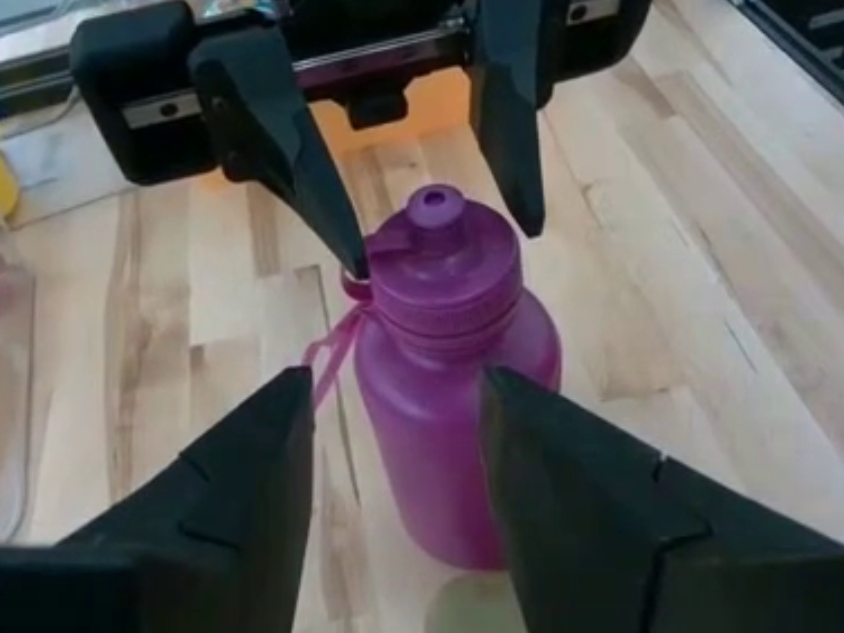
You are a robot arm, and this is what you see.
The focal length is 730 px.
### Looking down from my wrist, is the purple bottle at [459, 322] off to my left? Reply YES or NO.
NO

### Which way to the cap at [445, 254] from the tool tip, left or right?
right

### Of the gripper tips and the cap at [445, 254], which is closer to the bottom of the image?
the gripper tips

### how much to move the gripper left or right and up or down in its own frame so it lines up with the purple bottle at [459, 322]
right 1.0 inches; down 1.2 inches

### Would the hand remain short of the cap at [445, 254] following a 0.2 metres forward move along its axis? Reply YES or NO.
NO

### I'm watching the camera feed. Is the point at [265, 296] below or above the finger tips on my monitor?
above

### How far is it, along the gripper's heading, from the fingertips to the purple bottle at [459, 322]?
~3.7 inches

